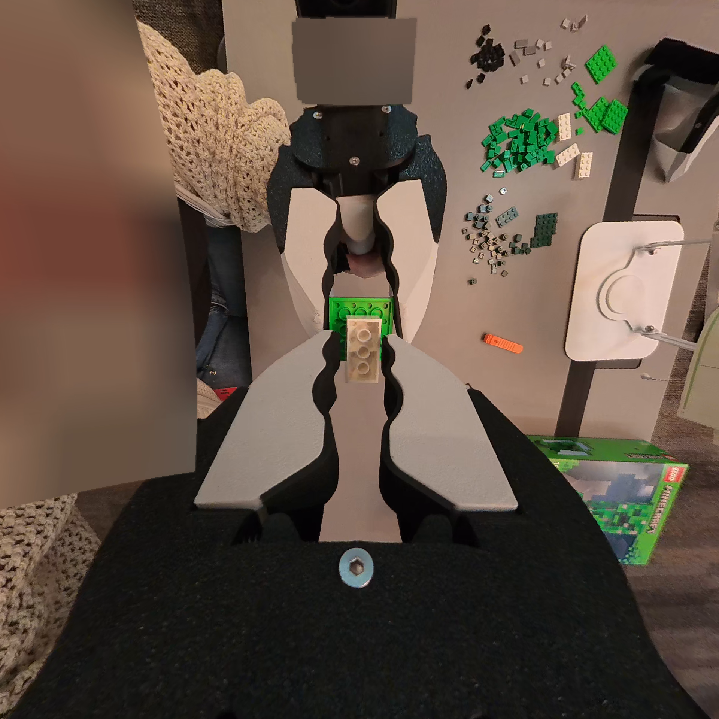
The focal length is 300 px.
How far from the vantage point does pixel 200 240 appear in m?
0.45

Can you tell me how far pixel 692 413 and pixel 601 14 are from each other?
0.55m

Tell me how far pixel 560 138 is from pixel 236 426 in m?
0.59

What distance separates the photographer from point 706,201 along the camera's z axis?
1.564 feet

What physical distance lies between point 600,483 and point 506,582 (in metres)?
0.64

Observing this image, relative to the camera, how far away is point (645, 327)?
51.5 cm

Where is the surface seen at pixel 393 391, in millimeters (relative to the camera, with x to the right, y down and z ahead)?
(11, 10, 97)

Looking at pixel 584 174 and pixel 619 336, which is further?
pixel 619 336

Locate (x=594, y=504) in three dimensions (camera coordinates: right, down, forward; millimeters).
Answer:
(412, 255, 528)

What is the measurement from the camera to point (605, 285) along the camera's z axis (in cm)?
49.7

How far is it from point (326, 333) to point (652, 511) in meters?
0.74

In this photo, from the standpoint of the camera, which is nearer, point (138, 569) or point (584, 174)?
point (138, 569)

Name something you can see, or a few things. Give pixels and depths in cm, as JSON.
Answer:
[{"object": "cream rectangular brick", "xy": [362, 356], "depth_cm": 14.3}, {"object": "grey table", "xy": [454, 300], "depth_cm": 50.2}]

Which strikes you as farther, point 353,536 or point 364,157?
point 353,536

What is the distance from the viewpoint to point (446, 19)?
15.81 inches

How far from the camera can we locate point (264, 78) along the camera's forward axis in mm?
410

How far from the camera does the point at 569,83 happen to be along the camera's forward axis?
427 millimetres

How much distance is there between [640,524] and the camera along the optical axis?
54.5cm
